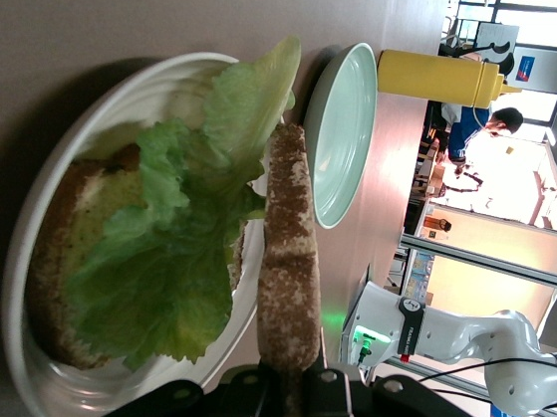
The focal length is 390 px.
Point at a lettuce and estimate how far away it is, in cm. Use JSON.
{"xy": [149, 293], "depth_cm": 17.2}
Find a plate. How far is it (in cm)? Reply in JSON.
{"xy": [342, 107], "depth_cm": 44.4}
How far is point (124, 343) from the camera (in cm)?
16.2
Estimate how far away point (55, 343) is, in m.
0.152
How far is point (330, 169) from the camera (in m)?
0.466
